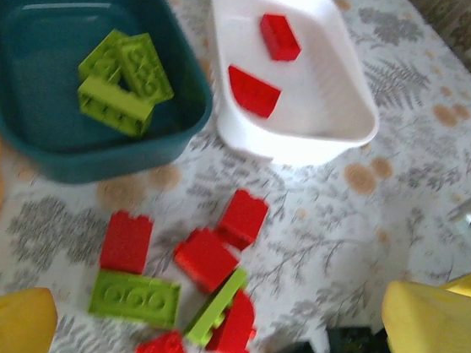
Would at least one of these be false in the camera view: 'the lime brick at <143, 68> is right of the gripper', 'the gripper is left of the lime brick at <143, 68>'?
Yes.

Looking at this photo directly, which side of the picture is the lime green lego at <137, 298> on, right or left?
Left.

